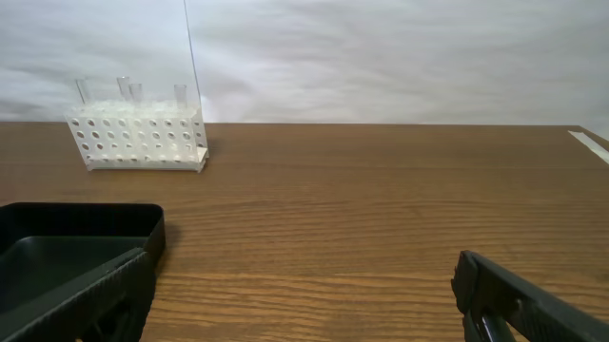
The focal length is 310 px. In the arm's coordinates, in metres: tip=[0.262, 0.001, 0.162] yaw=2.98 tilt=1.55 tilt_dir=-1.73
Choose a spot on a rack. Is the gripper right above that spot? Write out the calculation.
Rack: pixel (138, 138)
Where the gripper would land: below the picture
Offset right in the picture ≈ -0.250 m
Offset up in the picture ≈ 0.347 m
Picture right, in the arm's axes = (cos(yaw), sin(yaw)) = (cos(2.98), sin(2.98)) = (-0.987, 0.161)
Picture up, in the arm's axes = (-sin(yaw), cos(yaw)) = (-0.161, -0.987)
Move = offset right × picture right + offset up × picture up = -0.250 × (-0.987, 0.161) + 0.347 × (-0.161, -0.987) = (0.191, -0.383) m
New position = tip + move = (0.262, 0.001) + (0.191, -0.383) = (0.453, -0.382) m
Distance to move = √(0.191² + (-0.383)²) = 0.428 m
Lined up (within 0.02 m)? 0.428 ≥ 0.02, so no
